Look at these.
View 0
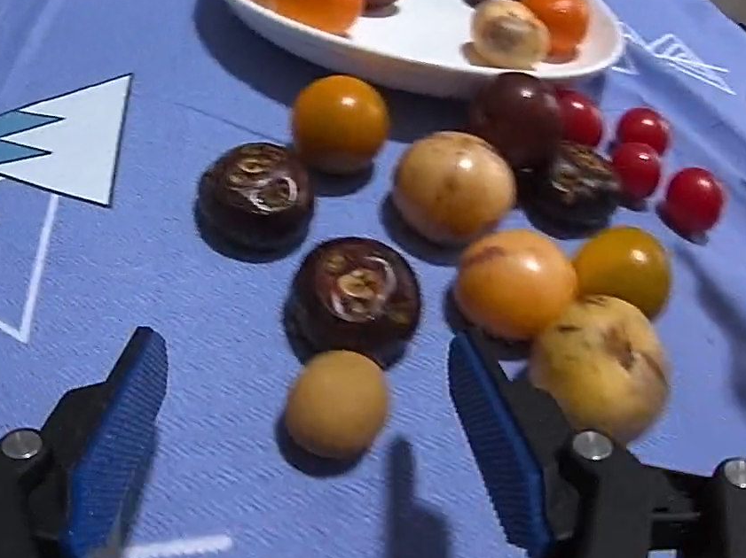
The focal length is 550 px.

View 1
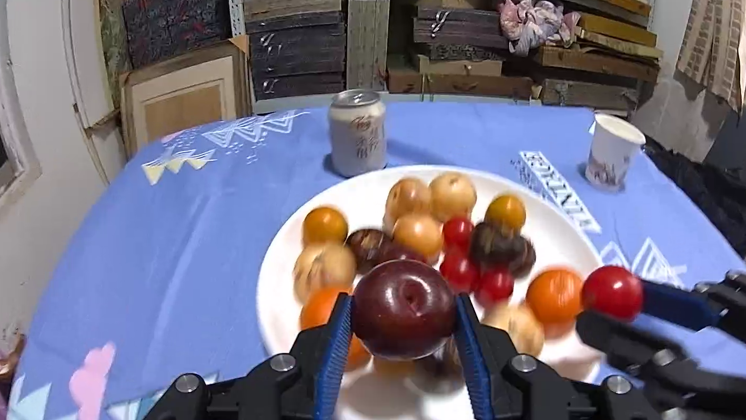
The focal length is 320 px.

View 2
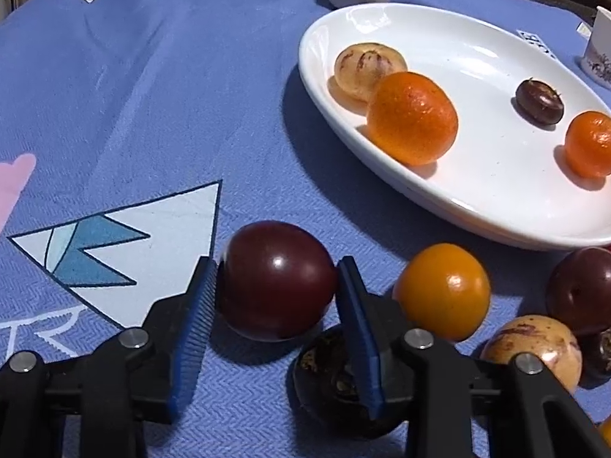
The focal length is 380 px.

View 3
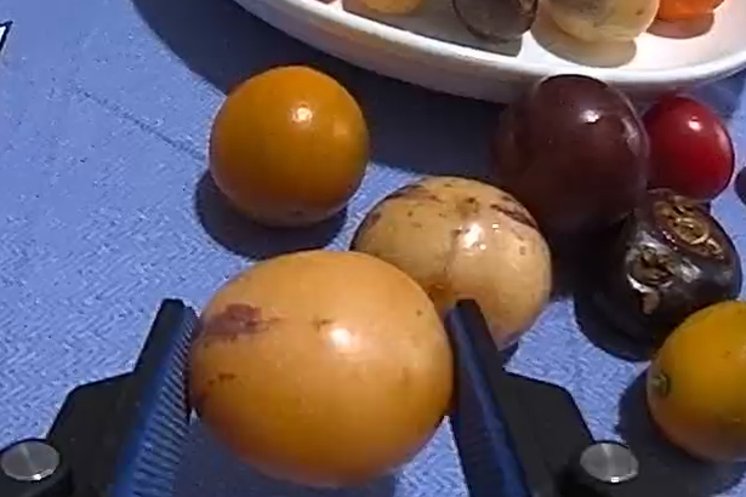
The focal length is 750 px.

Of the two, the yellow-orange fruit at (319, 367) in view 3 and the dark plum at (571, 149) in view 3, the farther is the dark plum.
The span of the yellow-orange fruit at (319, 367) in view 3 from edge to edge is 39 mm.
